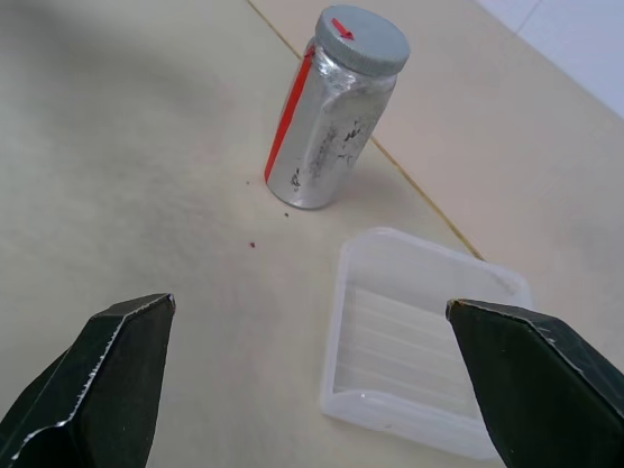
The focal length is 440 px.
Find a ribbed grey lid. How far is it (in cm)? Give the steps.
Location: (375, 49)
Endpoints: (318, 21), (405, 60)
Size in the image = √((405 - 318)² + (60 - 21)²) = 95 px
Actual size ≈ 4.9 cm
Distance = focal length · actual size / size in the image = 440 · 4.9 / 95 = 22.7 cm
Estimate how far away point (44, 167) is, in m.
0.254
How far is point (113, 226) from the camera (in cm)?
24.5
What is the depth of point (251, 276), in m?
0.252
